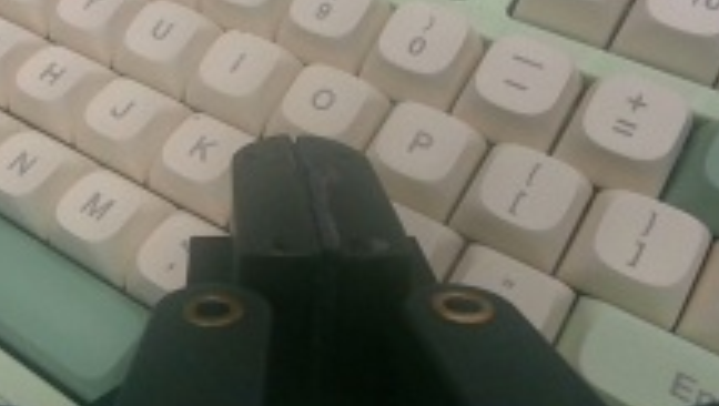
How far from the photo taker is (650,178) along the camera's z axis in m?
0.123

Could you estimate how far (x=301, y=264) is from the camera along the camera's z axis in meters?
0.081

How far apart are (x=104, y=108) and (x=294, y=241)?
68 millimetres

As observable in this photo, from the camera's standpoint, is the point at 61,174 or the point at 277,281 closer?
the point at 277,281

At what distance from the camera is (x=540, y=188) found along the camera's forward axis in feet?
0.401

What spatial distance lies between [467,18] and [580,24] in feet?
0.069

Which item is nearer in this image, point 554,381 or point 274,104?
point 554,381

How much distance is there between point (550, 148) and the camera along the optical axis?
13.2 centimetres

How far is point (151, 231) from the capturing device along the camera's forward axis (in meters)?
0.121

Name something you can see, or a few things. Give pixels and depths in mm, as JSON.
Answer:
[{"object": "keyboard", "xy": [38, 18], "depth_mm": 148}]

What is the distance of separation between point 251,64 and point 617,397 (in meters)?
0.082

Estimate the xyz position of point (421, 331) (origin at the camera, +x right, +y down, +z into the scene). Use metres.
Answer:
(0.006, 0.013, 0.073)

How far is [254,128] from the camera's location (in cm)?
13.4

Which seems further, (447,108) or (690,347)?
(447,108)

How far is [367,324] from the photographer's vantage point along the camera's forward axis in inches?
3.27

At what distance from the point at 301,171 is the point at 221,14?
61 millimetres

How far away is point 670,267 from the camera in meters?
0.116

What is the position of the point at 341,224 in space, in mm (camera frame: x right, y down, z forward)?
(-2, 3, 87)
